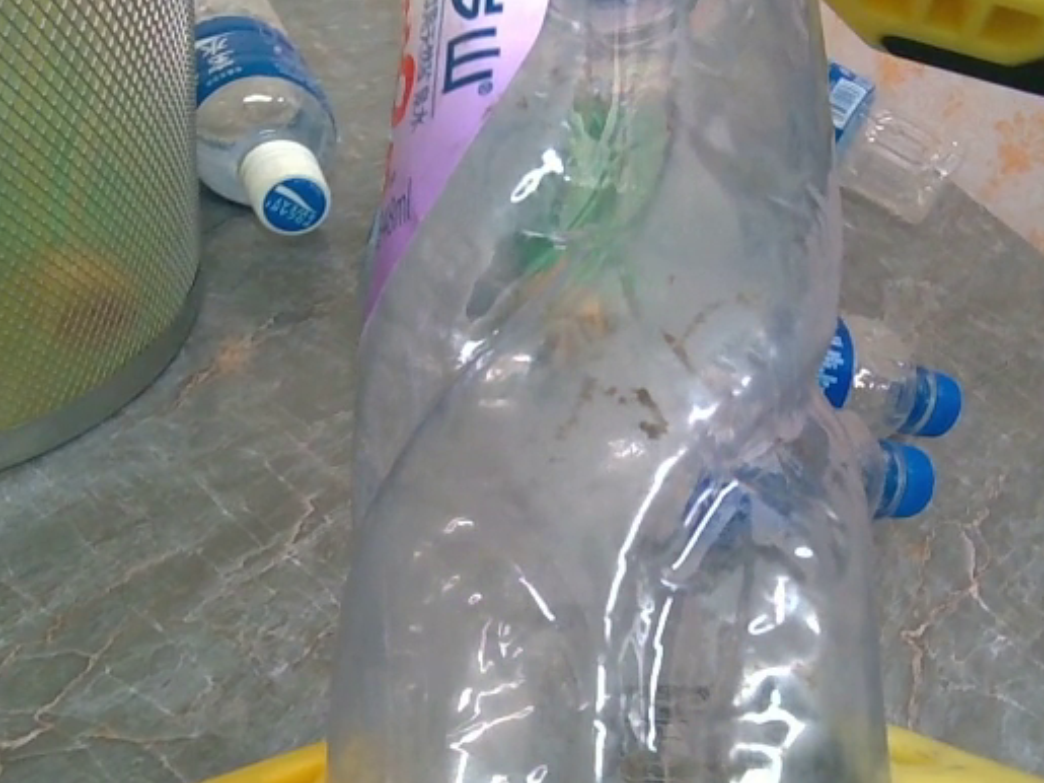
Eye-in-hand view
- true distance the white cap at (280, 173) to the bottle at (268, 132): 2.3 centimeters
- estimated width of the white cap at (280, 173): 3.1 centimeters
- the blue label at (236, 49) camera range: 31.7 centimeters
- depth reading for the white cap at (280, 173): 30.6 centimeters
